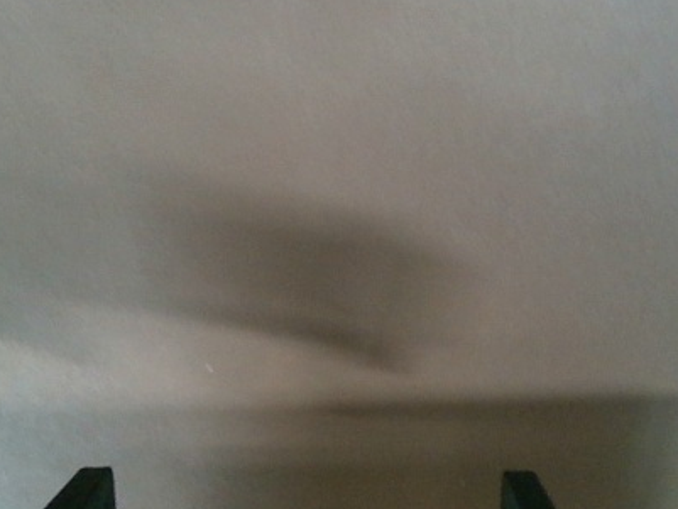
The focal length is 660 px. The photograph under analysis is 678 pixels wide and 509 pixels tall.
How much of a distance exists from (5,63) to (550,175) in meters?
0.135

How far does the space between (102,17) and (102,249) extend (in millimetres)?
63

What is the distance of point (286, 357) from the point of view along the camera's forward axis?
20.1 cm

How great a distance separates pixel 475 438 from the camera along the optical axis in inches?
8.55

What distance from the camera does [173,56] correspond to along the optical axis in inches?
6.01

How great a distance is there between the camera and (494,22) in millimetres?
145

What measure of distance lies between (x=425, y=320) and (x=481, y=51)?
0.257ft

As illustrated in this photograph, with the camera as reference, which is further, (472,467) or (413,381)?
(472,467)

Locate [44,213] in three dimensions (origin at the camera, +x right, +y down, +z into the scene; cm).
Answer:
(-7.9, -1.1, 17.7)

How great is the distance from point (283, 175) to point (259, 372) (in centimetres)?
6.9

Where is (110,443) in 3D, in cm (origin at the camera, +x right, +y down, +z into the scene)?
(-7.9, 6.5, 22.6)

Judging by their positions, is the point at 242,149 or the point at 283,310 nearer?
the point at 242,149

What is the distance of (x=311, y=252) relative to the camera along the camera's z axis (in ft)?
0.591

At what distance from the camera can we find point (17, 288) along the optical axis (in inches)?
7.52

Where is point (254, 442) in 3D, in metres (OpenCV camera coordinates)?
(-0.029, 0.064, 0.223)

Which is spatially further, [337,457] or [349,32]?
[337,457]

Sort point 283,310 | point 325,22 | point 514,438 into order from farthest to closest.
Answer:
point 514,438
point 283,310
point 325,22

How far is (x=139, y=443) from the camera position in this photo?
22.5 centimetres

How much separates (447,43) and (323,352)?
0.320 ft

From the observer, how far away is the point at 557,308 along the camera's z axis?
187 mm

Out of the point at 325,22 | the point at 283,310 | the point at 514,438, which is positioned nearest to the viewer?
the point at 325,22

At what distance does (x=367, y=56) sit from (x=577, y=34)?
0.155ft

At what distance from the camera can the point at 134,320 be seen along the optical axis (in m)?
0.196
